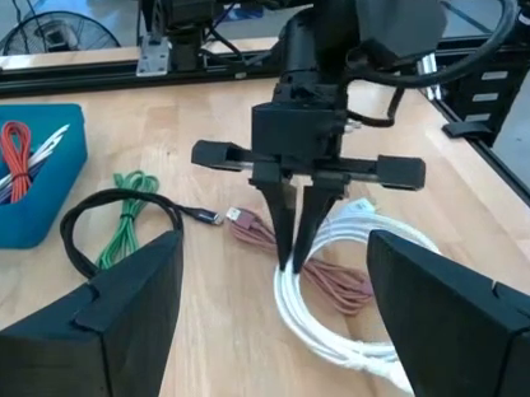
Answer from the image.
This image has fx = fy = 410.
Input: What translation of the gripper, in its own frame, lands the fingertips on the white coil at pixel <335, 313>?
Output: 2.8 inches right, 6.7 inches down, 7.3 inches forward.
